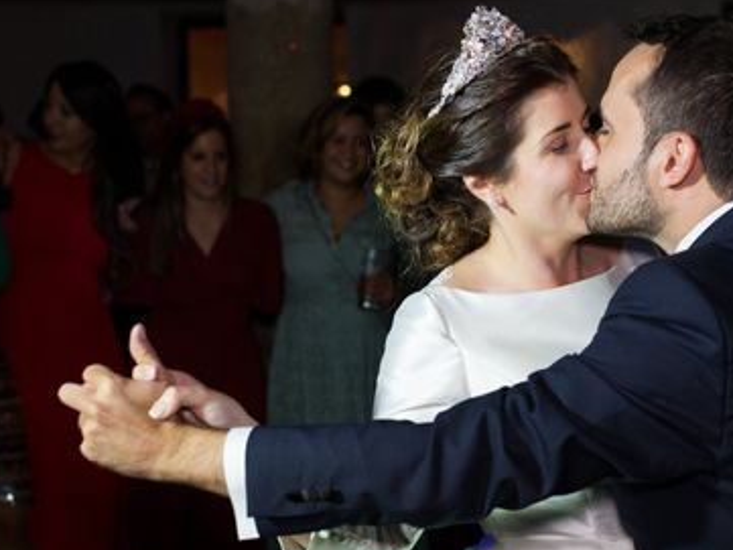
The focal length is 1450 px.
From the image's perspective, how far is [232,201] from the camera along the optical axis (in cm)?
398

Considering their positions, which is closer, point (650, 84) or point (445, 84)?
point (650, 84)

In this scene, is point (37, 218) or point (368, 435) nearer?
point (368, 435)

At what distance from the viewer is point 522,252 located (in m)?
2.17

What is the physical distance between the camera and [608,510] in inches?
75.4

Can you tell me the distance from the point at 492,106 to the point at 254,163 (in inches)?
108

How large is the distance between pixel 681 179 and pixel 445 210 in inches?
31.5

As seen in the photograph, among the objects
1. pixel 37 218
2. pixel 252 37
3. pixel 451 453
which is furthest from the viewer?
pixel 252 37

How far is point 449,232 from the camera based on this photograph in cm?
231

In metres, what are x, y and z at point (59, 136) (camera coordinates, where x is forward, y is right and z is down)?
(3.70, -0.76, -0.34)

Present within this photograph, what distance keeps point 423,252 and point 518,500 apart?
3.38 feet

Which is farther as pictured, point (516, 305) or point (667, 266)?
point (516, 305)

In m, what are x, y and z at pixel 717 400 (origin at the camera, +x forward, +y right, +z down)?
(1.34, 0.33, 0.12)

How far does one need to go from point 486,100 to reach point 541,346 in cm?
39

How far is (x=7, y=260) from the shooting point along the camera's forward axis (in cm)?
360

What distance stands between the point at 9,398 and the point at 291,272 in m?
0.83

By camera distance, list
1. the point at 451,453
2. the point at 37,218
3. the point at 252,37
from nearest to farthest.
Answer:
the point at 451,453
the point at 37,218
the point at 252,37

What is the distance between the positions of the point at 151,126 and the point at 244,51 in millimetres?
862

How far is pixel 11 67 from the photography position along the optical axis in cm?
929

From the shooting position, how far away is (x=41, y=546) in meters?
3.80

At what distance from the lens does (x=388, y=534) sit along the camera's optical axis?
1.87 metres

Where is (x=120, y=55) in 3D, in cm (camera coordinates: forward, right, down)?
(902, -149, -133)

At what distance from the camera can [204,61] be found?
9.02 metres
